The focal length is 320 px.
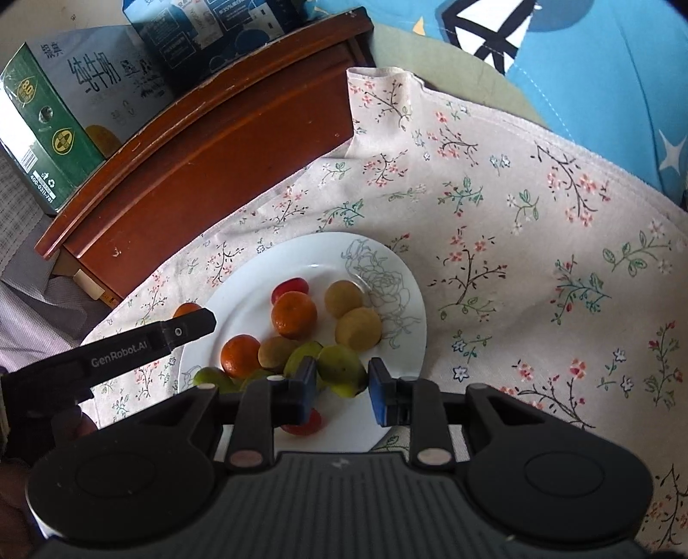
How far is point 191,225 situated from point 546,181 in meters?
0.374

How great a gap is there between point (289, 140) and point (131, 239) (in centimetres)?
23.4

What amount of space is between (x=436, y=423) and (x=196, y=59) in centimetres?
60.5

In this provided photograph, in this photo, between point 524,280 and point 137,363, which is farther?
point 524,280

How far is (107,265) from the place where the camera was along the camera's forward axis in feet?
1.157

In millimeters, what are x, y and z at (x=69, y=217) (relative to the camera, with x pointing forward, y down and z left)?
(274, -87, 325)

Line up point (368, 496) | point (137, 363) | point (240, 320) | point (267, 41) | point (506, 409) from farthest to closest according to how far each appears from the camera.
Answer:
1. point (267, 41)
2. point (240, 320)
3. point (137, 363)
4. point (506, 409)
5. point (368, 496)

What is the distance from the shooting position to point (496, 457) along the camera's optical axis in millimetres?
53

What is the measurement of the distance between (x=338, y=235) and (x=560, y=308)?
0.182m

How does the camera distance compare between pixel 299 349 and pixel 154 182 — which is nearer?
pixel 299 349

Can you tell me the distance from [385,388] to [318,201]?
26.8 centimetres

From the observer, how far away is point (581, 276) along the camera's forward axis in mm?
159

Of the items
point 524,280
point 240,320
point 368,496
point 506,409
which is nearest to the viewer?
point 368,496

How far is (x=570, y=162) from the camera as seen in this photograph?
12.8cm

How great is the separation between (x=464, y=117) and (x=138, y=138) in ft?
0.998

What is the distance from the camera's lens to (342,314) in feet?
0.687

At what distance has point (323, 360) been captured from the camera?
140mm

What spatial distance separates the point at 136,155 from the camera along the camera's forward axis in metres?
0.266

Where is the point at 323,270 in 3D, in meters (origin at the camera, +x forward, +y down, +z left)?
(0.261, -0.015, 0.014)

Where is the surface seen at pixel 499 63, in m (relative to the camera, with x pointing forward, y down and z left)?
(0.131, -0.128, -0.091)

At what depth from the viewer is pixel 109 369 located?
0.114 meters

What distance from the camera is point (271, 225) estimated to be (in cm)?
34.3

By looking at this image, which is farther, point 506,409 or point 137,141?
point 137,141
